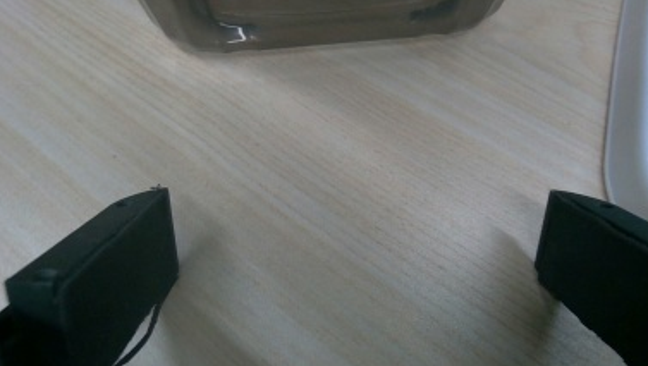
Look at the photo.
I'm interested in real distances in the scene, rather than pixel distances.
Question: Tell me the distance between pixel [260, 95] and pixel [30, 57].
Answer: 84 mm.

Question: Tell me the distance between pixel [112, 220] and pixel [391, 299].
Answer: 65 mm.

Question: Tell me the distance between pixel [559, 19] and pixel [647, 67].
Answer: 38 mm.

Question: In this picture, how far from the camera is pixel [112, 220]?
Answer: 68 mm.

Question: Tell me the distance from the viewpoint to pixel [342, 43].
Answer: 132 mm.

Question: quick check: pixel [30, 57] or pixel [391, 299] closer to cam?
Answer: Pixel [391, 299].

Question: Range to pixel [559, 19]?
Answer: 138 mm.

